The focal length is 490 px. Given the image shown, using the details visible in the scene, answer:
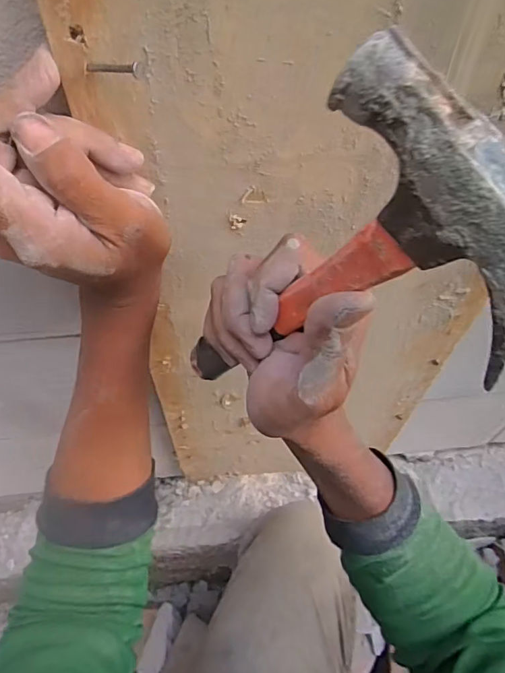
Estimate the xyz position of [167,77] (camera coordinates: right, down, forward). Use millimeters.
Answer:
(-42, -129, 228)

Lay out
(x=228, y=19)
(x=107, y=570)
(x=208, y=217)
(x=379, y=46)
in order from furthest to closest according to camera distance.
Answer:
1. (x=107, y=570)
2. (x=208, y=217)
3. (x=228, y=19)
4. (x=379, y=46)

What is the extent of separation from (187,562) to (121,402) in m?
0.500

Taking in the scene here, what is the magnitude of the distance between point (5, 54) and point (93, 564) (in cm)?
32.0

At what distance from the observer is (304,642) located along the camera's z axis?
559 millimetres

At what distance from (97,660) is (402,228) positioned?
0.321 m

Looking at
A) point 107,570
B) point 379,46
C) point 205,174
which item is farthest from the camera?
point 107,570

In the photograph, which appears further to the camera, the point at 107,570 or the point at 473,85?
the point at 107,570

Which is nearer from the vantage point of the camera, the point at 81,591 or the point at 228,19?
the point at 228,19

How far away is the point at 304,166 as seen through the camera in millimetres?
282

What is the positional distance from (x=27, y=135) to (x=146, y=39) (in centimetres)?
7.1

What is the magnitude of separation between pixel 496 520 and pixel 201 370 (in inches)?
22.96

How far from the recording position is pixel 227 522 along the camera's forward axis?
2.369 feet

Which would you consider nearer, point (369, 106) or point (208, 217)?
point (369, 106)

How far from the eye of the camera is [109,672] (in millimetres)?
327

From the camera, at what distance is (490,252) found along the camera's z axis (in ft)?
0.473

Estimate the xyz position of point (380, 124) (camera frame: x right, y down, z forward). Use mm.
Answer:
(39, -66, 145)

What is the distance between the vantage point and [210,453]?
0.660 metres

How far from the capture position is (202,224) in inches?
12.50

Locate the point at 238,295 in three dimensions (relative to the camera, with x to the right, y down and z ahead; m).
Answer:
(-0.008, -0.023, 0.258)

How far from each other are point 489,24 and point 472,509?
2.241 ft

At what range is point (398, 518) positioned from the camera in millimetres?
344

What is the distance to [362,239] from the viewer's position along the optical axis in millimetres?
183
